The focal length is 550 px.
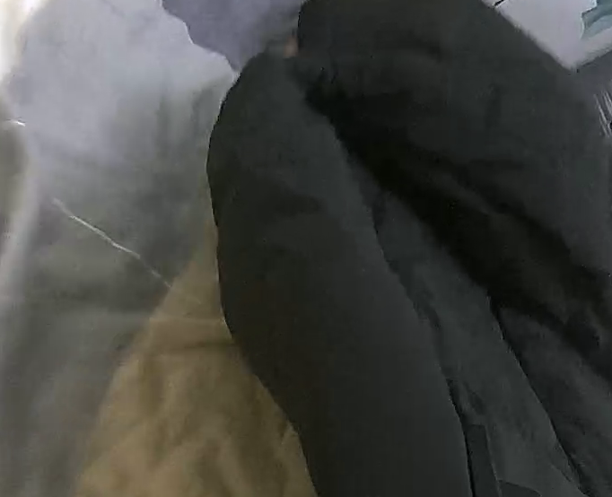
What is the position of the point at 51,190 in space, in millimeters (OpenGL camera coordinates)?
(-123, 29, -244)

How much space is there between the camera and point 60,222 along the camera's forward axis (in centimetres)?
24.2

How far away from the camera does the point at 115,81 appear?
29.4 cm

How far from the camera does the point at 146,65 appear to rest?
318 mm

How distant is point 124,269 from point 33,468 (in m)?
0.10

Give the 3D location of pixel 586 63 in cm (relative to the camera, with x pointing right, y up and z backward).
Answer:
(125.3, 89.9, -222.4)

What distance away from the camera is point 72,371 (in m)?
0.22

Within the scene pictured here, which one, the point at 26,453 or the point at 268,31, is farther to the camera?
the point at 268,31

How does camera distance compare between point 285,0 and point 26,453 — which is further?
point 285,0

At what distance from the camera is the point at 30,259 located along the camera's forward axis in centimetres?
22.5

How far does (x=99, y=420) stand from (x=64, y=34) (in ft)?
0.67

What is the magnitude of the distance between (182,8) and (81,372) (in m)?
0.27

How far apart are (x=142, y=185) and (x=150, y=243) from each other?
0.108ft

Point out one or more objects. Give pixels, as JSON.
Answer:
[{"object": "black jacket", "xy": [441, 228]}]

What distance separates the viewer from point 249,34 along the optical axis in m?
0.42

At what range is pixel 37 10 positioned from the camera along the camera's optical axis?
0.884 ft

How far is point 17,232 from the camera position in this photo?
224 mm
